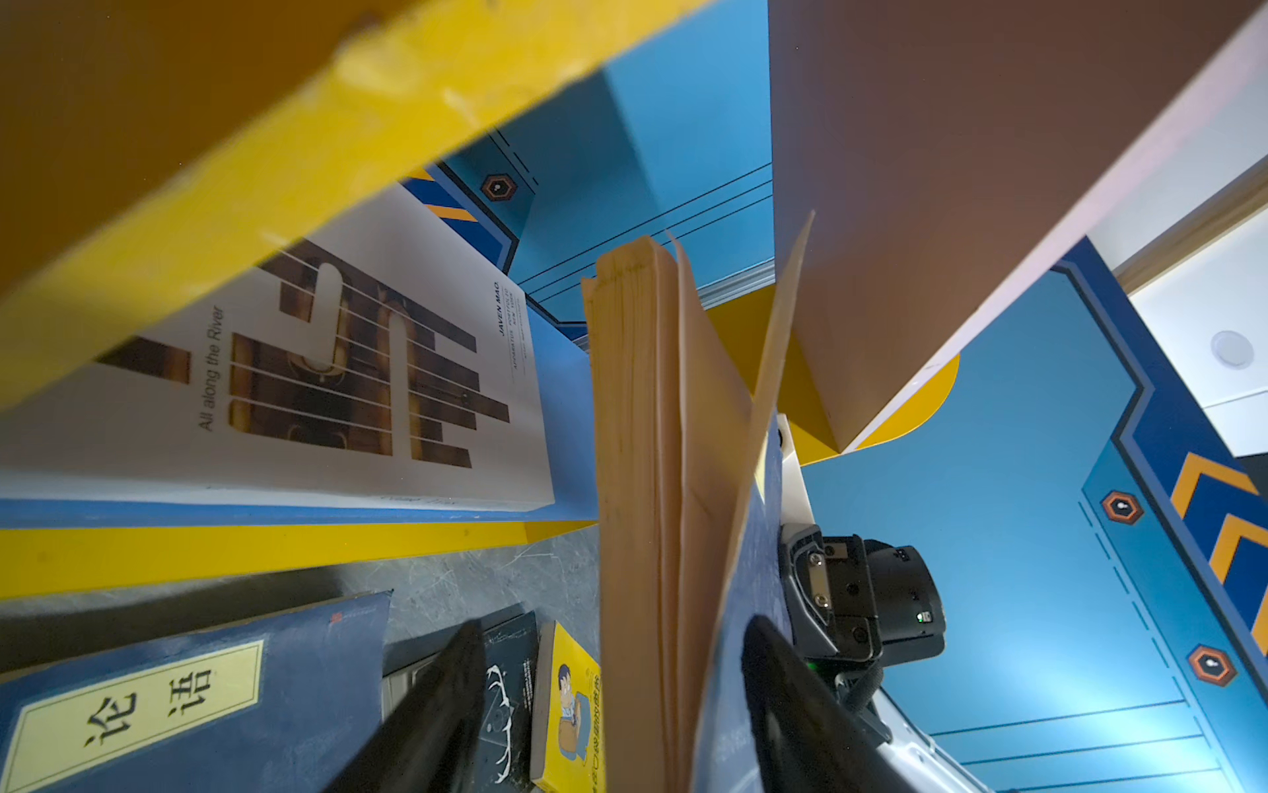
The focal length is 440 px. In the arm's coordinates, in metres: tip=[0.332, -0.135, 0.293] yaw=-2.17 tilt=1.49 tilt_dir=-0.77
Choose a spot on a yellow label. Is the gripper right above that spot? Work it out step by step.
Yellow label: pixel (94, 739)
Spot straight below the gripper: (228, 738)
Error right in the picture ≈ 0.026 m, after correcting for the viewing angle (in raw pixels, the point is left of the landing spot)
Error up in the picture ≈ 0.025 m
Picture right, in the arm's axes = (cos(yaw), sin(yaw)) = (cos(-2.17), sin(-2.17)) = (-0.564, -0.826)
Picture up, in the arm's axes = (-sin(yaw), cos(yaw)) = (0.826, -0.564)
Move = error right * picture right + error up * picture up = 0.026 * (-0.564, -0.826) + 0.025 * (0.826, -0.564) = (0.006, -0.036) m
New position = tip + move = (0.332, -0.135) + (0.006, -0.036) = (0.338, -0.171) m
Length of the move = sqrt(0.006^2 + (-0.036)^2) = 0.036 m
Lined up (within 0.02 m)? 0.036 >= 0.02, so no
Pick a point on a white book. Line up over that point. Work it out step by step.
White book: pixel (341, 384)
Spot straight below the gripper: (228, 738)
Error right in the picture ≈ -0.034 m, after correcting for the viewing angle (in raw pixels, the point is right of the landing spot)
Error up in the picture ≈ 0.108 m
Picture right, in the arm's axes = (cos(yaw), sin(yaw)) = (cos(-2.17), sin(-2.17)) = (-0.564, -0.826)
Picture up, in the arm's axes = (-sin(yaw), cos(yaw)) = (0.826, -0.564)
Move = error right * picture right + error up * picture up = -0.034 * (-0.564, -0.826) + 0.108 * (0.826, -0.564) = (0.108, -0.033) m
New position = tip + move = (0.332, -0.135) + (0.108, -0.033) = (0.440, -0.168) m
Length of the move = sqrt(0.108^2 + (-0.033)^2) = 0.113 m
Lined up already (within 0.02 m)? 0.113 >= 0.02, so no
